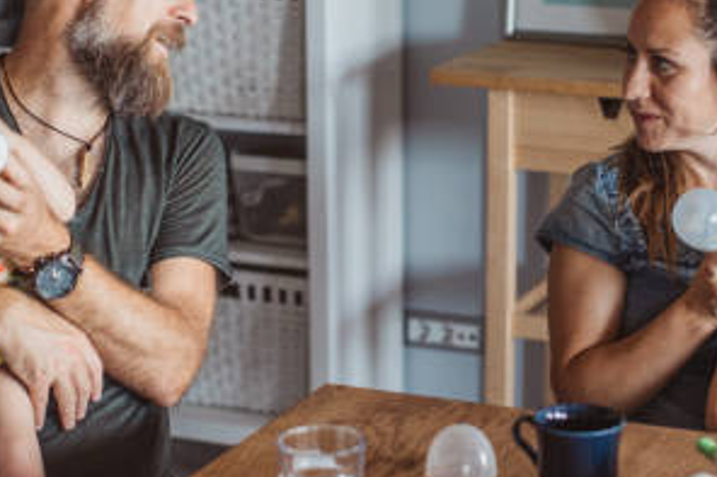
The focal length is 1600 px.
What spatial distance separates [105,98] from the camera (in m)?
1.90

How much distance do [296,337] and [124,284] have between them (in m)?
1.49

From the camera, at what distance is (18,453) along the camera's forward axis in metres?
1.75

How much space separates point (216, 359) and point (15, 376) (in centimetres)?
160

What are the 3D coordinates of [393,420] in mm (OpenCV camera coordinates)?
(36, 186, 1639)

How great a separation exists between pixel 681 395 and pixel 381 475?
1.91 feet

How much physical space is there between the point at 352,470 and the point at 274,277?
75.7 inches

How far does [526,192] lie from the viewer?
11.0 ft

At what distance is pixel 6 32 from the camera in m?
3.40

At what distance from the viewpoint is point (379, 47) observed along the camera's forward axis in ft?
10.8

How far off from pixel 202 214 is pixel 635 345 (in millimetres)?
540

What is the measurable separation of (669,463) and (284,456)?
0.39 metres

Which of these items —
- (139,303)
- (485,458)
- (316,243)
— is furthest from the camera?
(316,243)

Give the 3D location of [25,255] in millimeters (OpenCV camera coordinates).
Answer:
(-361, 18, 1720)

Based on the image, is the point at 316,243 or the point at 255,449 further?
the point at 316,243

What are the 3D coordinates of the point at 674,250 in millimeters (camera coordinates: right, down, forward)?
(385, 15, 1955)

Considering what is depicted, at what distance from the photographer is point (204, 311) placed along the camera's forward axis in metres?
1.92

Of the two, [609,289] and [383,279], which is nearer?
[609,289]

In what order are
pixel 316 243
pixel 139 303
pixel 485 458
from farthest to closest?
pixel 316 243 > pixel 139 303 > pixel 485 458

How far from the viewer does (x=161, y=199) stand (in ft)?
6.31

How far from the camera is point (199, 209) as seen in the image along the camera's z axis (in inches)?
76.3

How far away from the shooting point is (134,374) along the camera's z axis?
72.0 inches

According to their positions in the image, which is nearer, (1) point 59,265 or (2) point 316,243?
(1) point 59,265
